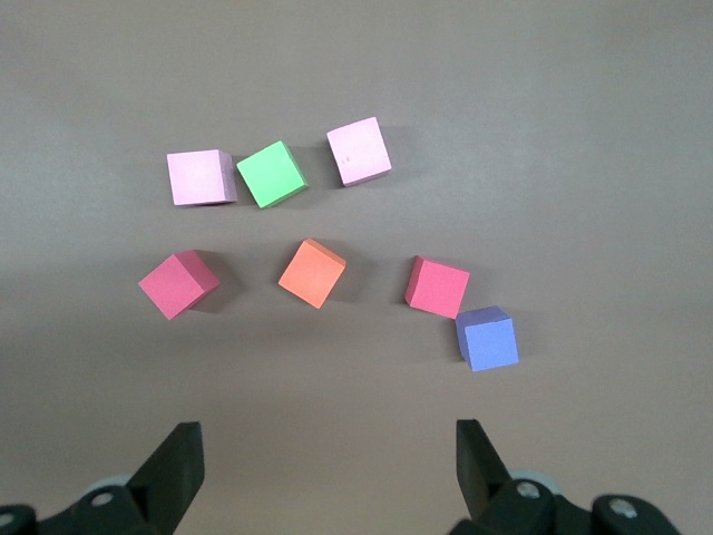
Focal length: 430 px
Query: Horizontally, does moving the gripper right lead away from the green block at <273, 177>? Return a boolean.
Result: True
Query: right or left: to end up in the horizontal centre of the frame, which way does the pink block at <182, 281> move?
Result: Right.
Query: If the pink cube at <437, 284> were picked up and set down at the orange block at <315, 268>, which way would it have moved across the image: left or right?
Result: Left.
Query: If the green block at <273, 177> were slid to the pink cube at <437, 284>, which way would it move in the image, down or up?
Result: Down.
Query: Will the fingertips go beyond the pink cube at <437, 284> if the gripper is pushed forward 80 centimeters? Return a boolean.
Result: True
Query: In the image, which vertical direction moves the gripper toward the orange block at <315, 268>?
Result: Up.
